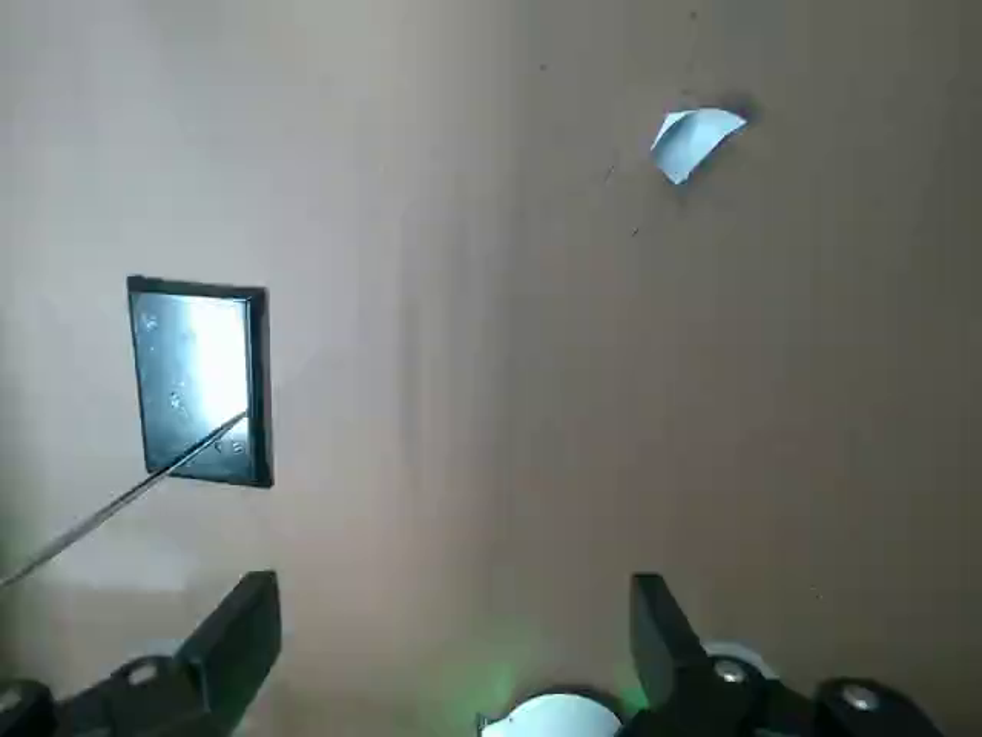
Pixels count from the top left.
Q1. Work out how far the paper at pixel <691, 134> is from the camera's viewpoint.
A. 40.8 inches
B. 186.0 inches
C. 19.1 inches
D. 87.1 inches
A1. C

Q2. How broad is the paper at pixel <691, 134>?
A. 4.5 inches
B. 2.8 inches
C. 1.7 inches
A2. C

